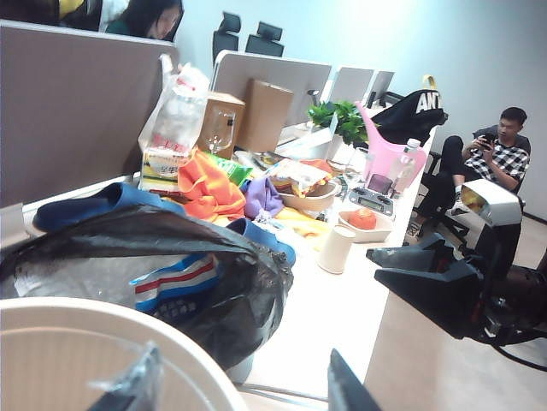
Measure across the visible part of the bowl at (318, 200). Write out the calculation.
True span ≈ 14.9 cm
Edges: (284, 205), (336, 193)
Span in the image = √((336 − 284)² + (205 − 193)²) = 53 px
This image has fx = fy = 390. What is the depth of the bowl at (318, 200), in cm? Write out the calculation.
Distance = focal length × true span / span in the image = 390 × 14.9 / 53 = 109.6 cm
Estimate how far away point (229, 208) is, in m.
0.95
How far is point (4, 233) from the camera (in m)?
0.69
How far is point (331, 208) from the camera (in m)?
1.12
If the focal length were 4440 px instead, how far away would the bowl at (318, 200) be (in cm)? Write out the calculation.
Distance = focal length × true span / span in the image = 4440 × 14.9 / 53 = 1248.2 cm
